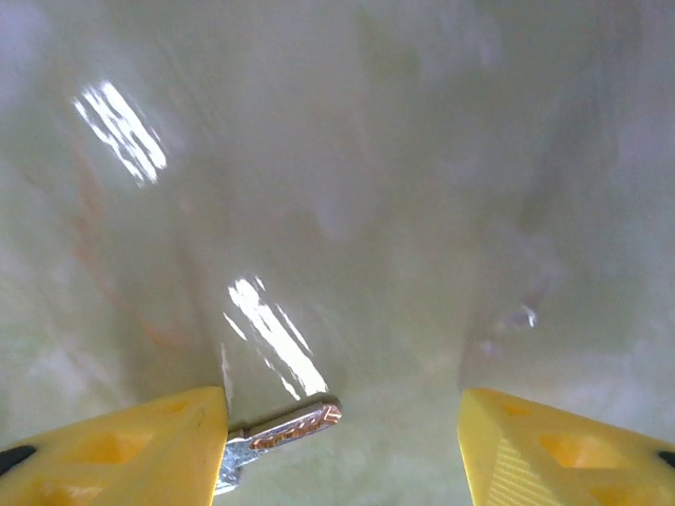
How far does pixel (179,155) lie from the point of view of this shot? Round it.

That's 7 cm.

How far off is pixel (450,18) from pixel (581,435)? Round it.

About 7 cm.

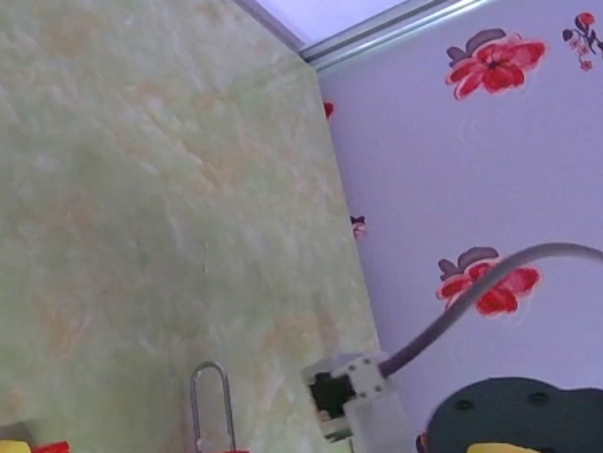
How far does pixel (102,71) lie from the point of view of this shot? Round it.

That's 43 cm.

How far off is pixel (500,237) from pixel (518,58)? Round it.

About 22 cm.

